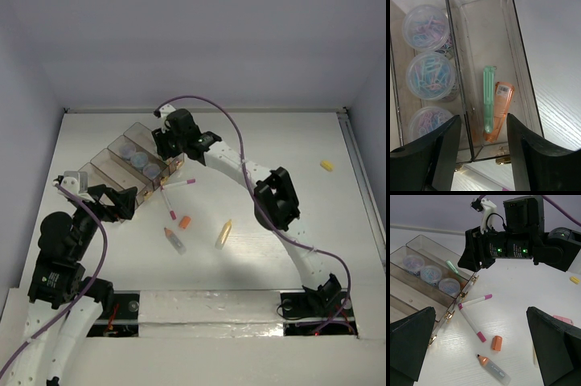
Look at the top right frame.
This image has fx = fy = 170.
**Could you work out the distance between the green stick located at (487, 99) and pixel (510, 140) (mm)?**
90

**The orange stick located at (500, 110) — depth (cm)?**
22.2

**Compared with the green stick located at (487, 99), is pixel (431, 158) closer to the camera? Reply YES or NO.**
YES

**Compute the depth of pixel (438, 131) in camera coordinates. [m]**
0.103

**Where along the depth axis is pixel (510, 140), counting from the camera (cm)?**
12.0

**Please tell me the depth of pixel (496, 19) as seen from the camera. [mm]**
248

